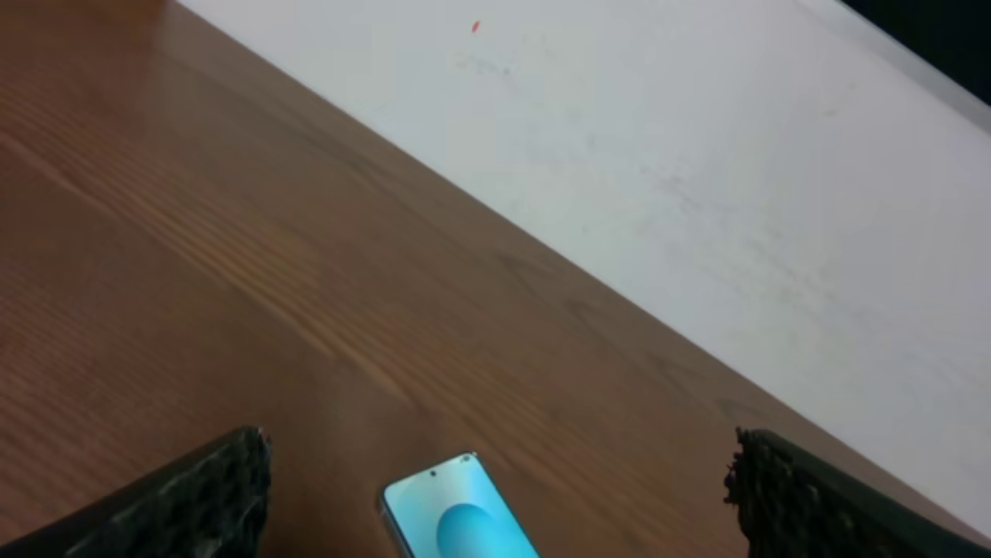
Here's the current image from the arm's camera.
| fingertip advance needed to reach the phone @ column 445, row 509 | 111 millimeters. |
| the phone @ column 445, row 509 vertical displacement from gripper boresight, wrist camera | Down: 150 millimeters. |
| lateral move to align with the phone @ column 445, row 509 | Left: 28 millimeters. |
